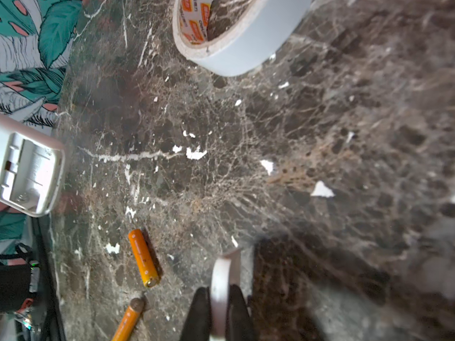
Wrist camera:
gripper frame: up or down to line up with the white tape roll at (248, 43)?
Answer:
up
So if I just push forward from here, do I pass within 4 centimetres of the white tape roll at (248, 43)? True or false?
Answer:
false
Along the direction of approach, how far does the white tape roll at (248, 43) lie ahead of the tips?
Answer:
about 2.6 inches
